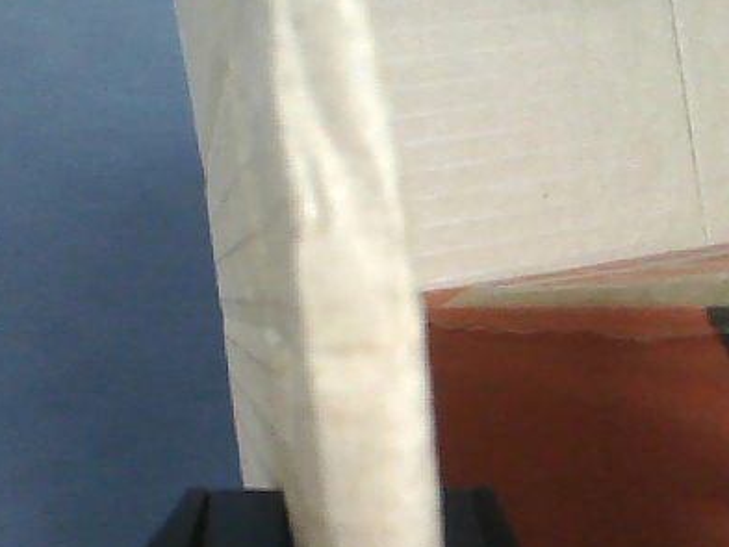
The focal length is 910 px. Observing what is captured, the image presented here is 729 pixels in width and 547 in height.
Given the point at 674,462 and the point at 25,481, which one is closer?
the point at 674,462

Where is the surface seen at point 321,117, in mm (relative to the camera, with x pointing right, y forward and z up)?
(-4, 86, 15)

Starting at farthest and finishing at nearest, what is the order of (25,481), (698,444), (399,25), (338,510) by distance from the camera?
1. (25,481)
2. (399,25)
3. (698,444)
4. (338,510)

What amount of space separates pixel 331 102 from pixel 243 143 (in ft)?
0.068

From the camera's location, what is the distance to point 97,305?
0.488m

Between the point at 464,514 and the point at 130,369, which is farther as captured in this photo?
the point at 130,369

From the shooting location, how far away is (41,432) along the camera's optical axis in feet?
1.494

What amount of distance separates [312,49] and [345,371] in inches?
1.19

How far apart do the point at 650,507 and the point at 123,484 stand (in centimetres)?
36.8

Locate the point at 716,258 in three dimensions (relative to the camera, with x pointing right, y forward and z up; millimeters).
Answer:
(94, 252, 4)

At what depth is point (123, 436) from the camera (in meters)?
0.466

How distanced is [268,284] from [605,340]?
2.45 inches

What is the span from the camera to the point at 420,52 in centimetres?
27.8

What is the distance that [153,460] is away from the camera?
0.466 meters

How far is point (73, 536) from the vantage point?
1.453 feet

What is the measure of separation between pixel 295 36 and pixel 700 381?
7.1 cm

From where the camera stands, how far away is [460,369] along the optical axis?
0.196 metres

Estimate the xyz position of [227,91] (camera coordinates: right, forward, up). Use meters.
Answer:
(-0.017, 0.111, 0.022)

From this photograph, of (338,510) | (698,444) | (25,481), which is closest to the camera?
(338,510)

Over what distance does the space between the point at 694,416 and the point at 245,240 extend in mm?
63

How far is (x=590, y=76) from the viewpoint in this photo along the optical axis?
292mm

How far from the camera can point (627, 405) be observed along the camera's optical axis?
0.446 feet

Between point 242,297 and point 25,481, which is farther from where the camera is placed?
point 25,481
